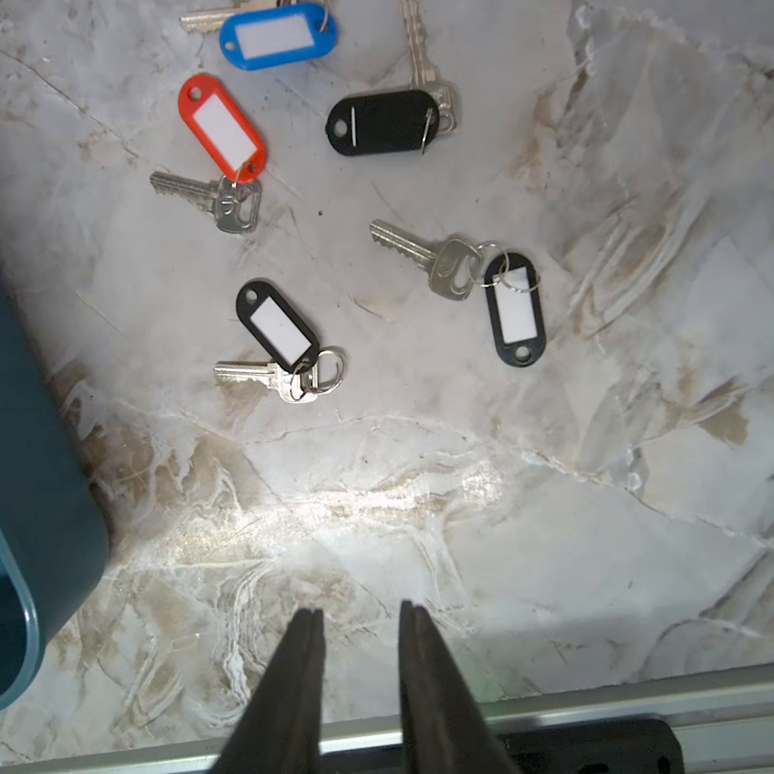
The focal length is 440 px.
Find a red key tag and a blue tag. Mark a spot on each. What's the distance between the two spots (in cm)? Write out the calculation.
Red key tag: pixel (212, 116), depth ≈ 19.7 cm
Blue tag: pixel (269, 37), depth ≈ 18.0 cm
Offset in the image plane ≈ 3.6 cm
Depth offset = 19.7 - 18.0 = 1.7 cm
Total distance = sqrt(offset in the image plane^2 + depth offset^2) = sqrt(3.6^2 + 1.7^2) = 4.0 cm
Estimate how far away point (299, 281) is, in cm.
20.9
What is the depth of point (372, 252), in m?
0.204
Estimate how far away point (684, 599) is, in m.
0.219
